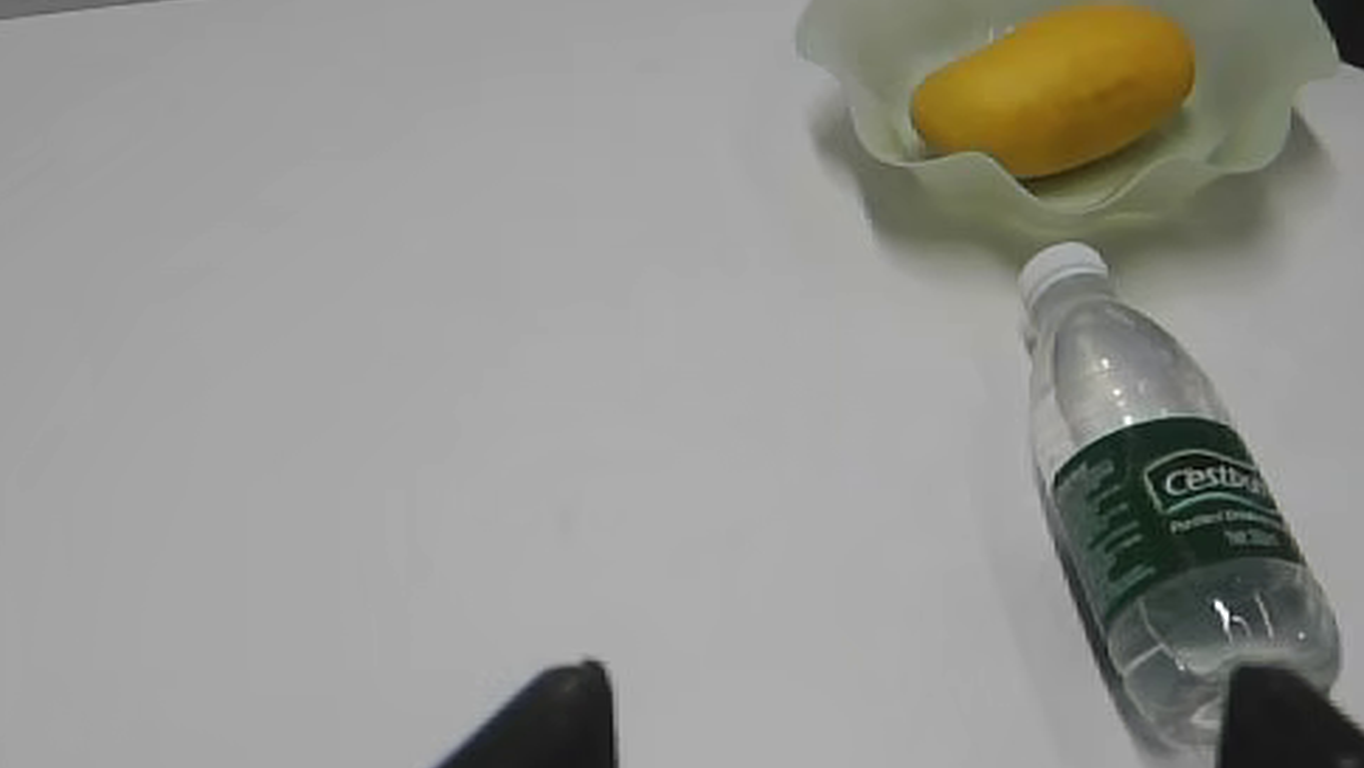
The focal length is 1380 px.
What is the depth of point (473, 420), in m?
0.473
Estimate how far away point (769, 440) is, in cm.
46.8
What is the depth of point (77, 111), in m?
0.594
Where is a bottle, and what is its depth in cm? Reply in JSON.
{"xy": [1196, 583], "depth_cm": 37.0}
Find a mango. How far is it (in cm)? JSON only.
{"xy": [1084, 77], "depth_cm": 53.7}
